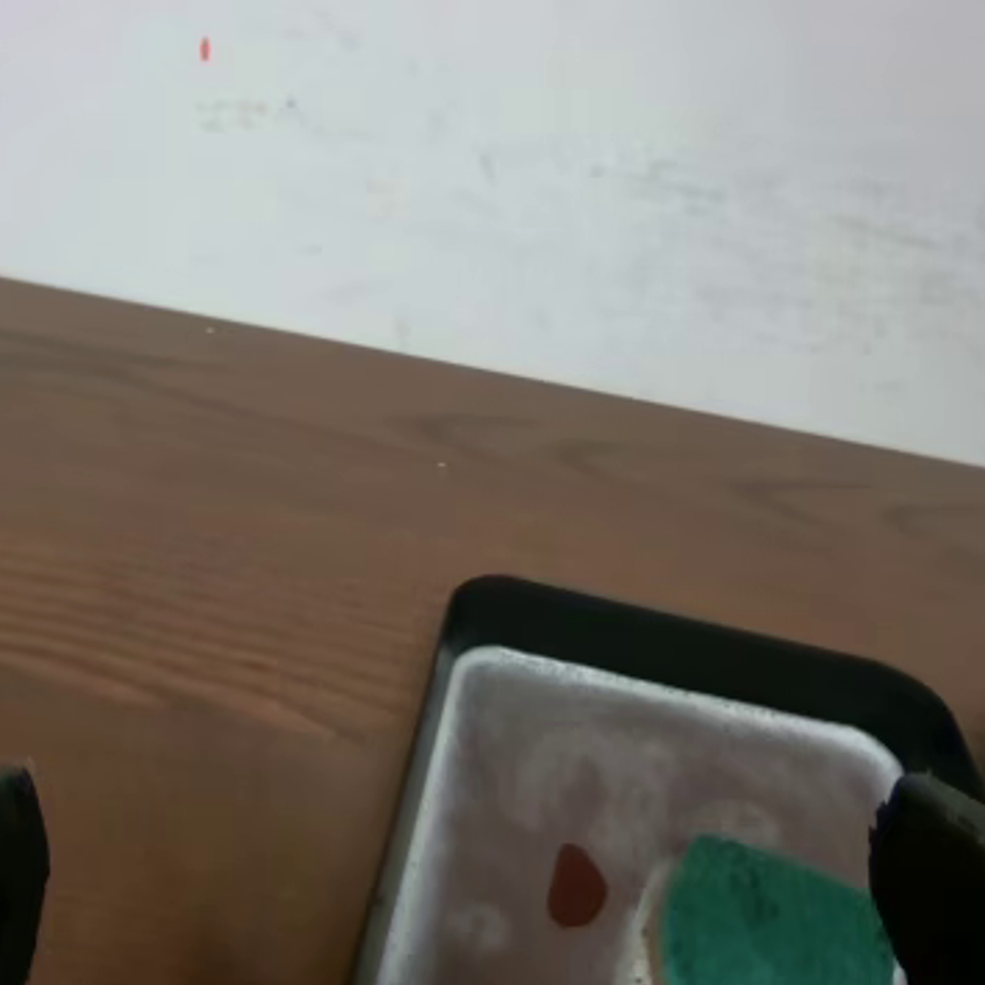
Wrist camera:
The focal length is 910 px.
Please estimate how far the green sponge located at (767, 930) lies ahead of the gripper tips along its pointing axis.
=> 9.6 centimetres or so.
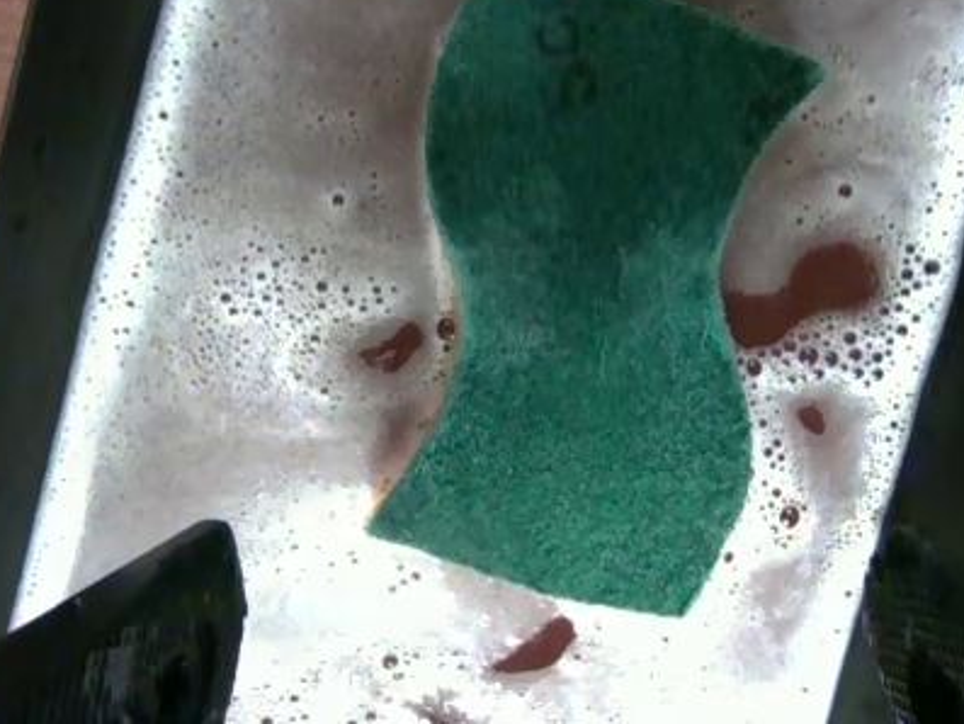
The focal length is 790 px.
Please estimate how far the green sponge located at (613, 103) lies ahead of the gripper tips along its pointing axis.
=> 7.1 centimetres or so.
